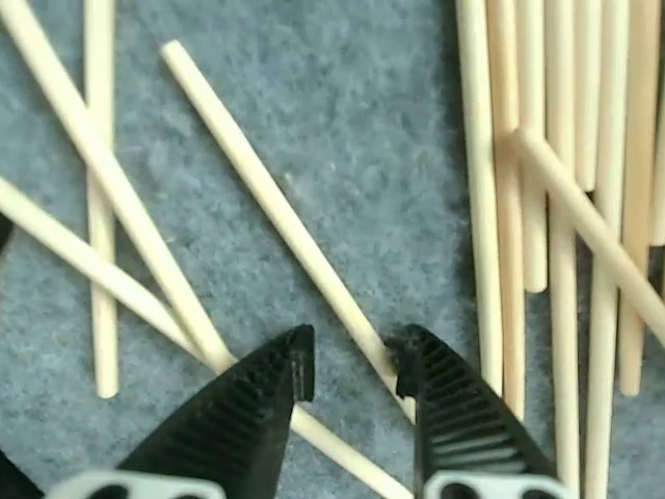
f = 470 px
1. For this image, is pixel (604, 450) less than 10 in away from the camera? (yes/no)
Yes.
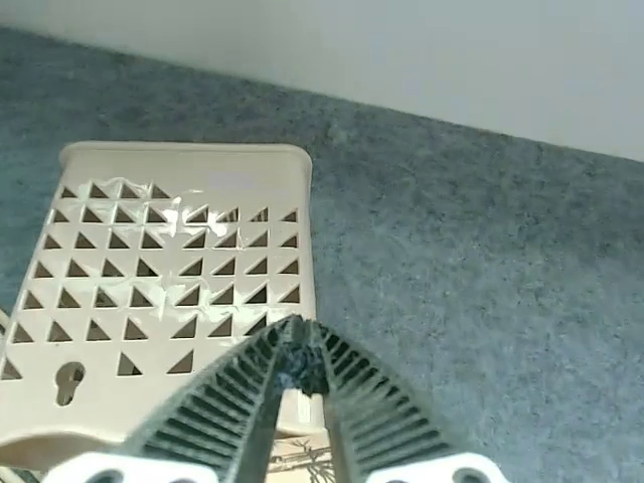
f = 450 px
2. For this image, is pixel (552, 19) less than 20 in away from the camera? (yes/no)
Yes.
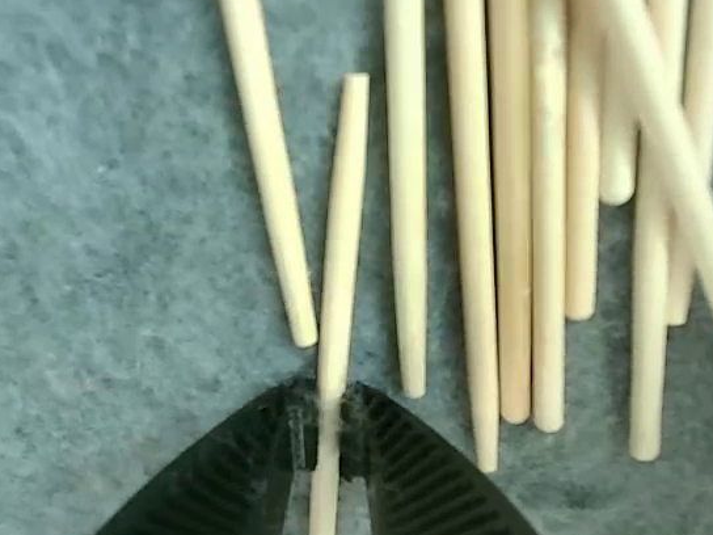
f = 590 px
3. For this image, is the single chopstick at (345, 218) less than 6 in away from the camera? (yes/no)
Yes.
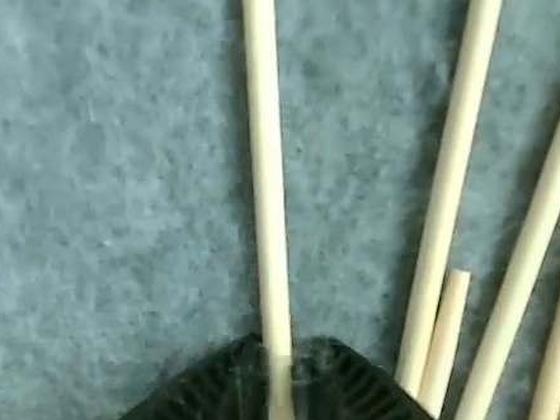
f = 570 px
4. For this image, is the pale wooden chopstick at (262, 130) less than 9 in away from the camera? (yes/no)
Yes.
